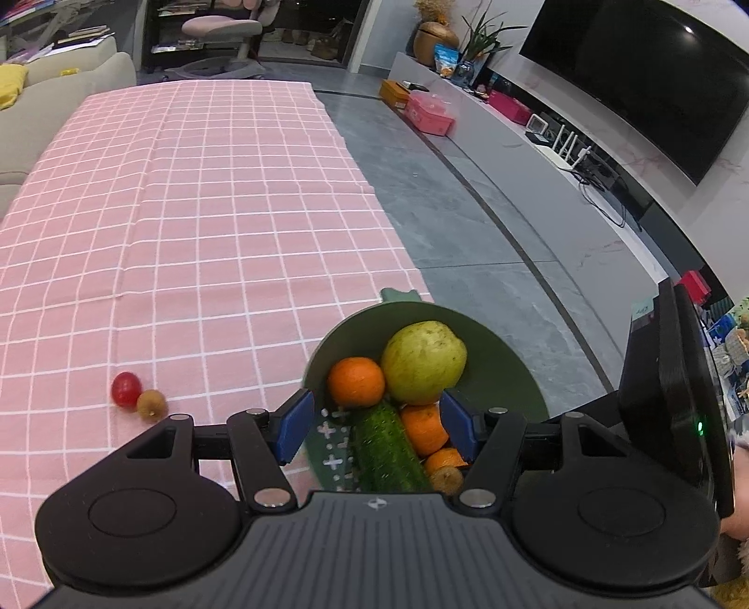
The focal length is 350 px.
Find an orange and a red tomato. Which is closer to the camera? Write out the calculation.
Orange: at (355, 379), depth ≈ 24.6 cm
Red tomato: at (126, 385), depth ≈ 21.8 cm
Comparison: 21.8 < 24.6
Closer: red tomato
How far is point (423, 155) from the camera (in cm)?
159.2
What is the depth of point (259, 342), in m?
0.305
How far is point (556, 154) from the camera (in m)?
1.389
